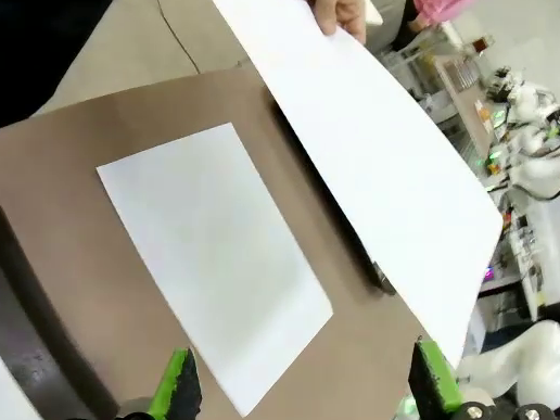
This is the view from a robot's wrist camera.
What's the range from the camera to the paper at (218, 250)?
About 43.3 centimetres.

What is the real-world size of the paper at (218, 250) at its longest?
About 29.7 centimetres.

